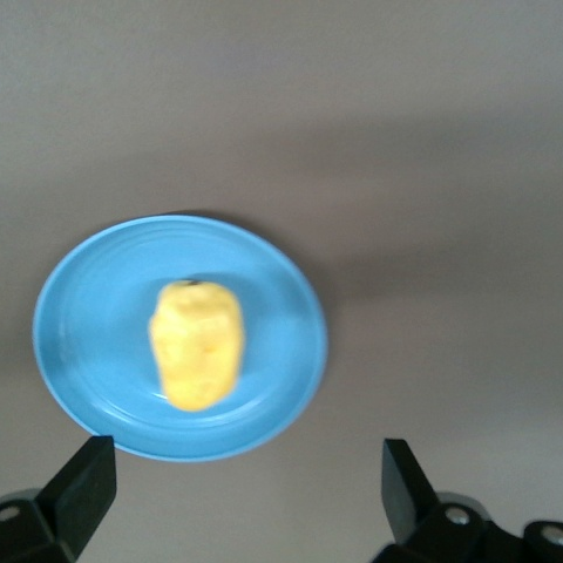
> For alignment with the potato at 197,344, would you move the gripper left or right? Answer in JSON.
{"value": "left"}
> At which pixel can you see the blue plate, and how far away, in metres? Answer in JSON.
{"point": [81, 294], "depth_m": 0.311}
